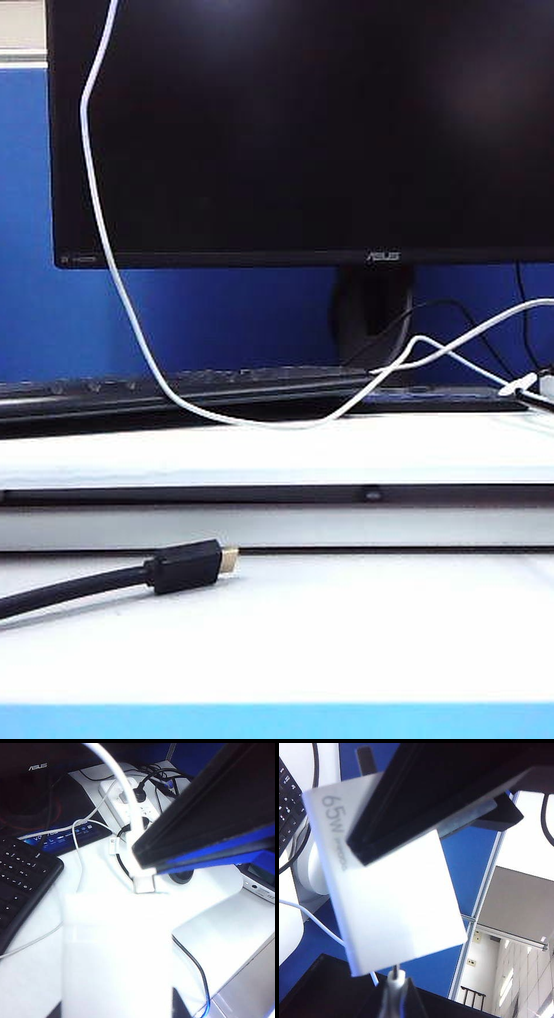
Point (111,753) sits 20 inches from the camera.
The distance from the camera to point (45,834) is 20 inches.
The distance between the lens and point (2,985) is 15 inches.
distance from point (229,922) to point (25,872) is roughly 16 inches
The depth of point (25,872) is 17 inches.
